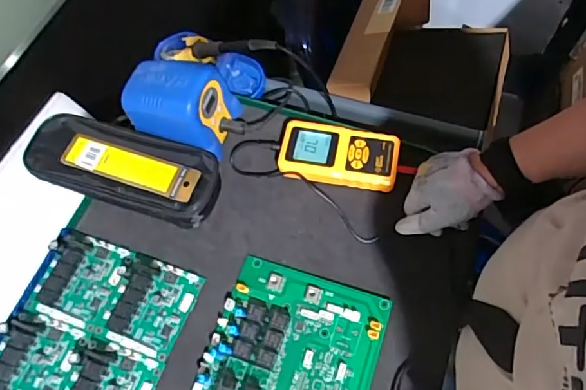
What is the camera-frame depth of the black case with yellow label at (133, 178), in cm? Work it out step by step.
Edge pixels: (32, 137), (217, 196)
Real span across the view ≈ 23.6 cm
Span in the image = √((217 - 32)² + (196 - 137)²) = 194 px
Focal length ≈ 480 px
Depth = focal length × real span / span in the image = 480 × 23.6 / 194 = 58.4 cm
